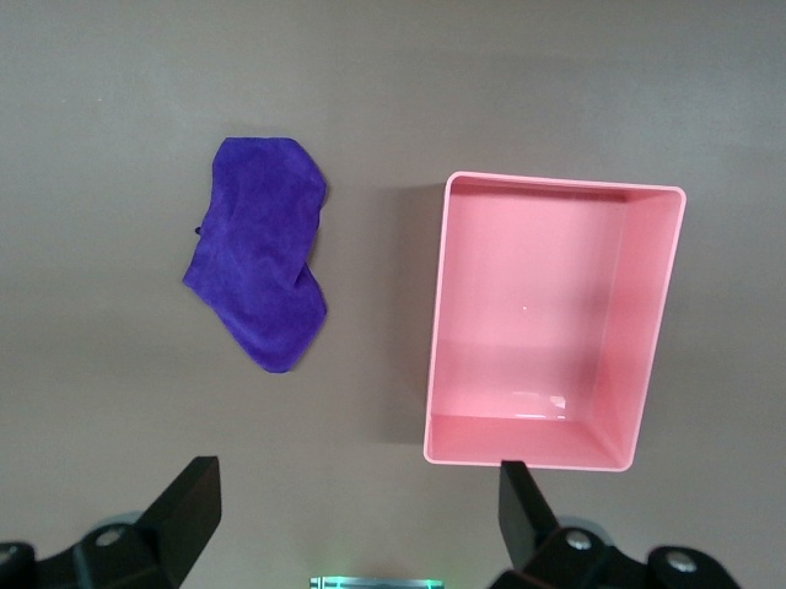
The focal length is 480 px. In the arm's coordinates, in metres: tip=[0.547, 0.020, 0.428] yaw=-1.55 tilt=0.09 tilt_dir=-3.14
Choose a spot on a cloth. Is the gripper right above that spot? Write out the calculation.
Cloth: pixel (260, 249)
Where the gripper would land: (384, 272)
Gap right in the picture ≈ -0.145 m
Gap up in the picture ≈ 0.031 m
Picture right, in the arm's axes = (cos(yaw), sin(yaw)) = (cos(-1.55), sin(-1.55)) = (0.021, -1.000)
Picture up, in the arm's axes = (-sin(yaw), cos(yaw)) = (1.000, 0.021)
Move = gap right · picture right + gap up · picture up = -0.145 · (0.021, -1.000) + 0.031 · (1.000, 0.021) = (0.028, 0.146) m
Goal = tip + move = (0.547, 0.020) + (0.028, 0.146) = (0.575, 0.166) m
Distance to move = √(0.028² + 0.146²) = 0.149 m
Lined up (within 0.02 m)? 0.149 ≥ 0.02, so no
